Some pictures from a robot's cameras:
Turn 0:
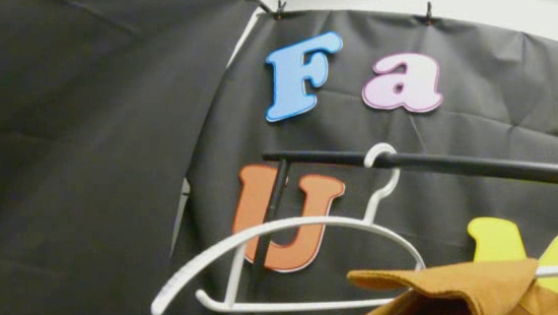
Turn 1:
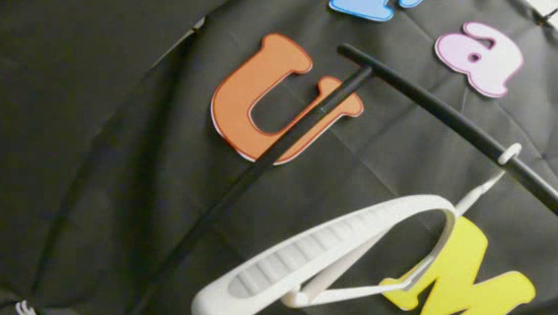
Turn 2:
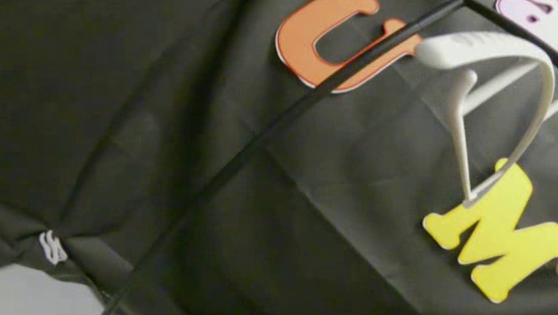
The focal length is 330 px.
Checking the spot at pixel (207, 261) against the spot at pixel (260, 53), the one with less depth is the spot at pixel (260, 53).
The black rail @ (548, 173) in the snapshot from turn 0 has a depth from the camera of 0.16 m.
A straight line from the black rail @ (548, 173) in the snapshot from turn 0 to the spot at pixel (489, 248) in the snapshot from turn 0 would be 0.46 m long.
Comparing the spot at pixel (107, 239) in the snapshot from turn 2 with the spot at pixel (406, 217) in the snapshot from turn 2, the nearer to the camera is the spot at pixel (406, 217) in the snapshot from turn 2.
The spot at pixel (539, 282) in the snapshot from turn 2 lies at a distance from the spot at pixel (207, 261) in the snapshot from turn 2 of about 0.83 m.
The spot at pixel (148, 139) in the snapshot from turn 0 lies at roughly 0.83 m from the camera.
